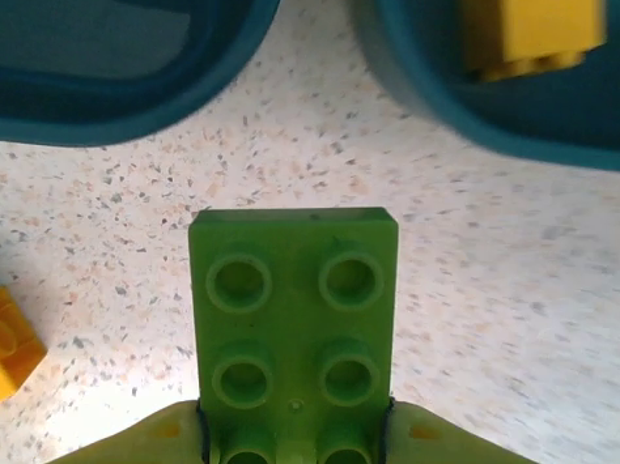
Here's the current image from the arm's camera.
Distance of the spot at pixel 455,400 from the lens?
(1) 223 mm (2) 103 mm
(1) 223 mm

Estimate how far from the lens the spot at pixel 594,161 is.
(1) 78 mm (2) 445 mm (3) 250 mm (4) 140 mm
(4) 140 mm

I'd like the distance from the camera to the spot at pixel 506,452.
(1) 71 mm (2) 217 mm (3) 124 mm
(1) 71 mm

Depth of the spot at pixel 254,237 from the viewer?
(1) 76 mm (2) 152 mm (3) 38 mm (4) 19 mm
(1) 76 mm

Checking: how far is the spot at pixel 521,150 from my camera right now?
(1) 231 mm (2) 136 mm
(2) 136 mm

